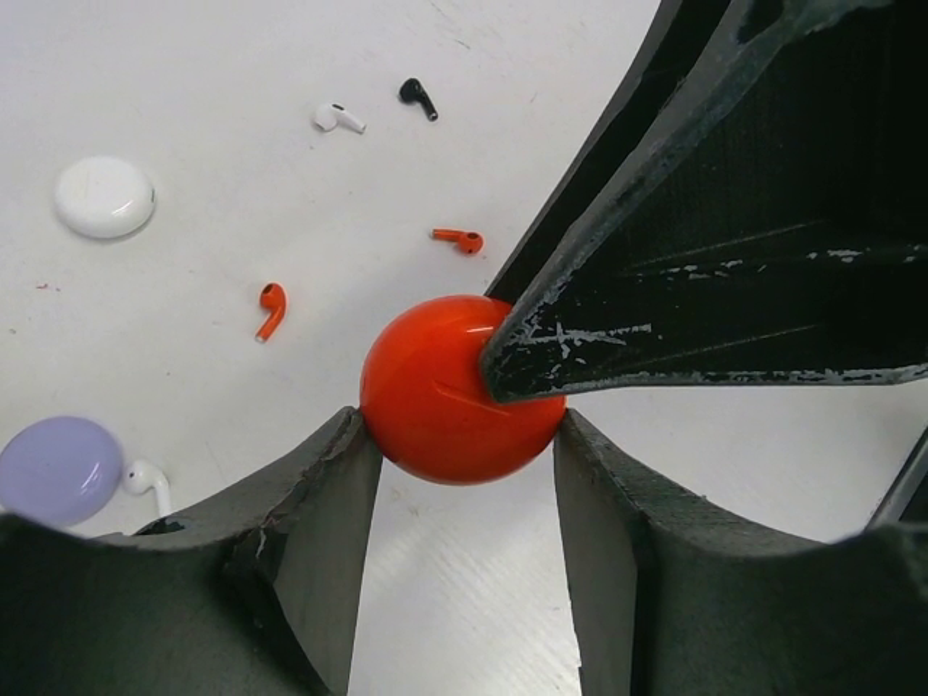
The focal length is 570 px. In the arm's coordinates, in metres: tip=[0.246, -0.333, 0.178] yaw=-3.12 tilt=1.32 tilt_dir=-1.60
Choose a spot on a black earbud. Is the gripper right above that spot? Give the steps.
Black earbud: pixel (413, 93)
Where the gripper would land: (464, 422)
Error right in the image ≈ -0.012 m
Error up in the image ≈ 0.277 m
Image right, in the arm's axes = (cos(yaw), sin(yaw)) = (cos(-3.12), sin(-3.12)) = (-1.000, -0.022)
Image up, in the arm's axes = (-sin(yaw), cos(yaw)) = (0.022, -1.000)
Move = error right × image right + error up × image up = -0.012 × (-1.000, -0.022) + 0.277 × (0.022, -1.000) = (0.018, -0.277) m
Goal = tip + move = (0.246, -0.333) + (0.018, -0.277) = (0.264, -0.610) m
Distance to move = √(0.018² + (-0.277)²) = 0.278 m
Lined up (within 0.02 m)? 0.278 ≥ 0.02, so no
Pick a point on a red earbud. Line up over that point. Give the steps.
Red earbud: pixel (271, 296)
Where the gripper would land: (464, 422)
Error right in the image ≈ -0.082 m
Error up in the image ≈ 0.111 m
Image right, in the arm's axes = (cos(yaw), sin(yaw)) = (cos(-3.12), sin(-3.12)) = (-1.000, -0.022)
Image up, in the arm's axes = (-sin(yaw), cos(yaw)) = (0.022, -1.000)
Move = error right × image right + error up × image up = -0.082 × (-1.000, -0.022) + 0.111 × (0.022, -1.000) = (0.084, -0.109) m
Goal = tip + move = (0.246, -0.333) + (0.084, -0.109) = (0.330, -0.442) m
Distance to move = √(0.084² + (-0.109)²) = 0.138 m
Lined up to begin with (within 0.02 m)? 0.138 ≥ 0.02, so no
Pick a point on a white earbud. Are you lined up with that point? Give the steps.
White earbud: pixel (139, 477)
Where the gripper would land: (464, 422)
Error right in the image ≈ -0.128 m
Error up in the image ≈ 0.011 m, after correcting for the viewing angle (in raw pixels, the point is below the landing spot)
Image right, in the arm's axes = (cos(yaw), sin(yaw)) = (cos(-3.12), sin(-3.12)) = (-1.000, -0.022)
Image up, in the arm's axes = (-sin(yaw), cos(yaw)) = (0.022, -1.000)
Move = error right × image right + error up × image up = -0.128 × (-1.000, -0.022) + 0.011 × (0.022, -1.000) = (0.128, -0.008) m
Goal = tip + move = (0.246, -0.333) + (0.128, -0.008) = (0.374, -0.341) m
Distance to move = √(0.128² + (-0.008)²) = 0.128 m
Lined up (within 0.02 m)? 0.128 ≥ 0.02, so no
